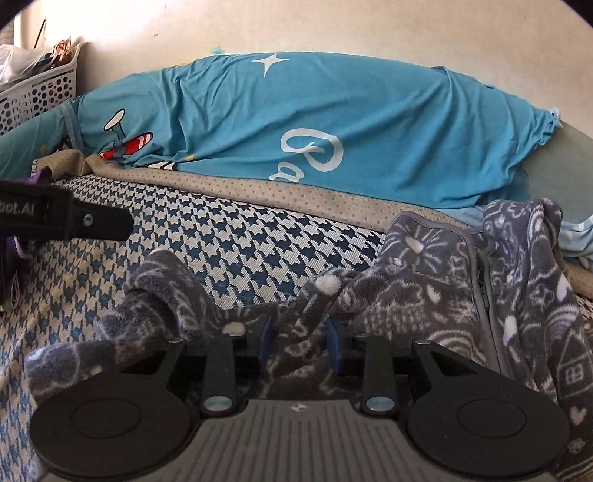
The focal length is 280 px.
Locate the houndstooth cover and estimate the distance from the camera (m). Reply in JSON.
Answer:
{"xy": [230, 241], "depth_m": 0.262}

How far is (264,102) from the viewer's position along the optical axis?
0.964 feet

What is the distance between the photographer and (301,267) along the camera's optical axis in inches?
9.24

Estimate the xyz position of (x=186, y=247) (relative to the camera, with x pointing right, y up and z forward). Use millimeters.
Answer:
(-110, 10, 258)

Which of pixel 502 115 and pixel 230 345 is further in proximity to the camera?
pixel 502 115

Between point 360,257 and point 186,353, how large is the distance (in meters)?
0.188

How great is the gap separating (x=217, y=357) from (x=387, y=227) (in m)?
0.229

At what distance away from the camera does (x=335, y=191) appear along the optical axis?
294 mm

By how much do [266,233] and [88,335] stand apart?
0.196 m

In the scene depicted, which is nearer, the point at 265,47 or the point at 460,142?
the point at 460,142

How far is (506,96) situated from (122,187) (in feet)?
1.752

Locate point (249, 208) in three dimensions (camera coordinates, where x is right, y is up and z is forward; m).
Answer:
(-0.055, 0.055, 0.307)

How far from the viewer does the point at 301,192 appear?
298 mm

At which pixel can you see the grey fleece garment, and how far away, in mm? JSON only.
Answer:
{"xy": [426, 300], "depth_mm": 154}

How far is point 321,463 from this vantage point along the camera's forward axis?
39 millimetres

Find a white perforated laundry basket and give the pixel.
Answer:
(40, 92)

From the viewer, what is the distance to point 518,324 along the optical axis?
12.6 centimetres

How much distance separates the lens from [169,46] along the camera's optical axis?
0.366 meters

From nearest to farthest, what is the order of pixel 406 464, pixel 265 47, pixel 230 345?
1. pixel 406 464
2. pixel 230 345
3. pixel 265 47

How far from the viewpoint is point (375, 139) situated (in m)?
0.265
